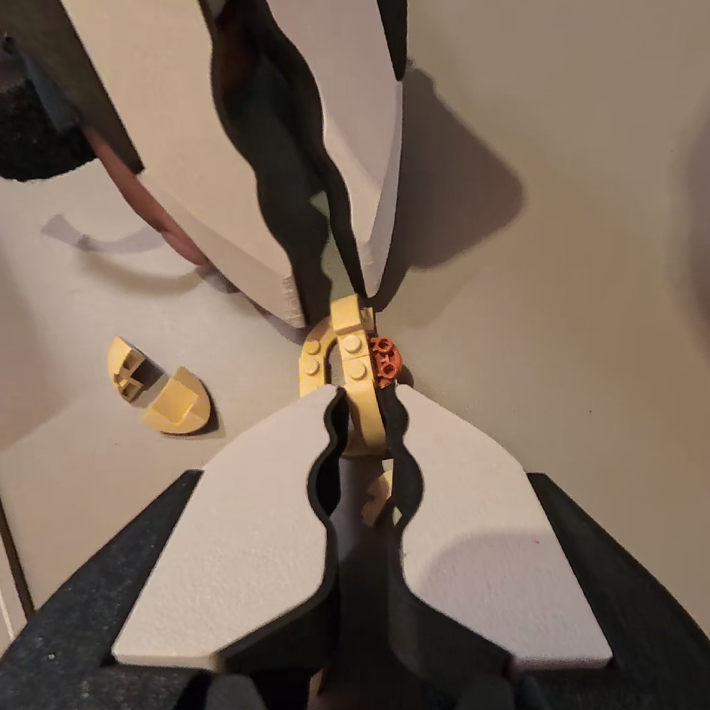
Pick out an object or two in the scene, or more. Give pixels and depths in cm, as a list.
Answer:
- brick assembly [355, 373]: 13.2 cm

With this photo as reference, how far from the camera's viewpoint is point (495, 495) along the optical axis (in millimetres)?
85

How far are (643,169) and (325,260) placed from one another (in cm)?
10.8

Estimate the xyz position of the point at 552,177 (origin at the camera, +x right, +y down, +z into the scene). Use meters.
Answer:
(0.067, -0.056, 0.172)

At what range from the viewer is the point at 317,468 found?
0.09m

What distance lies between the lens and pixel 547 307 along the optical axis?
155 mm

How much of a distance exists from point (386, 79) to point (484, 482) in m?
0.10

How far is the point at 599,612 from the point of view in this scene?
62 millimetres

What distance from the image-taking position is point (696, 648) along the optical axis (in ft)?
0.19

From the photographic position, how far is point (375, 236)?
14.4cm

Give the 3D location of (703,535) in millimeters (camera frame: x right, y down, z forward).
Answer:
(95, 50, 122)

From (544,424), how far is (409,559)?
8.5 centimetres

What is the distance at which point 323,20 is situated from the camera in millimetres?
128

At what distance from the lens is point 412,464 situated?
3.70 inches
